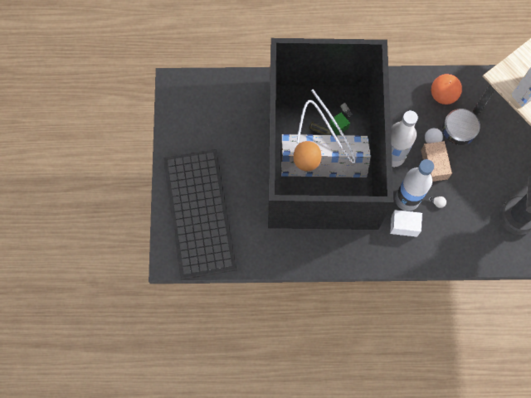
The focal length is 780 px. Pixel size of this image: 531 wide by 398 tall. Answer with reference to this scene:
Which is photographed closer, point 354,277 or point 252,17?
point 354,277

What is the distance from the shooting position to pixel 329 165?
5.728 feet

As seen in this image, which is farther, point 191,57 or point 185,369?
point 191,57

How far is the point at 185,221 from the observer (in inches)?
71.45

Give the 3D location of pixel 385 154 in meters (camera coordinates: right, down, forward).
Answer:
(0.256, -0.095, 1.659)

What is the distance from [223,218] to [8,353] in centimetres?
108.4

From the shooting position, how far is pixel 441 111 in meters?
1.920

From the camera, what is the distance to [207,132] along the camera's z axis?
1.901m

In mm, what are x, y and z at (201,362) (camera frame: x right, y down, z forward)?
(-205, 523, 2481)

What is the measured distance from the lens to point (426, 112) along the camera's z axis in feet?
6.295

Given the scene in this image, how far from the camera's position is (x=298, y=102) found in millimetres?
1922

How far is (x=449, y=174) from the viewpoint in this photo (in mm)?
1830

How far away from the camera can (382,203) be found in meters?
1.628

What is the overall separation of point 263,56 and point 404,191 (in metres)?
1.212

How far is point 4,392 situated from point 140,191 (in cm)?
77.8

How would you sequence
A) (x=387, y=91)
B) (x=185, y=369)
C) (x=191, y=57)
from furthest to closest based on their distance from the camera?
(x=191, y=57) > (x=185, y=369) > (x=387, y=91)

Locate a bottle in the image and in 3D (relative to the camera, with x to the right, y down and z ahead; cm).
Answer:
[415, 186], at (32.7, -2.8, 169.6)

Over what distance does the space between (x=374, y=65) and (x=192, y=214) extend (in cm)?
55.2
